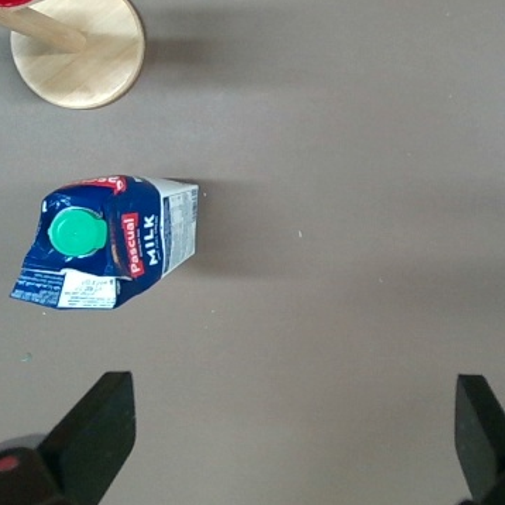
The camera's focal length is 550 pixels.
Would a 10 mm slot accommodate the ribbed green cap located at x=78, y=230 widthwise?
no
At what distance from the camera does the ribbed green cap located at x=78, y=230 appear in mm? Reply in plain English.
Somewhere near 353 mm.
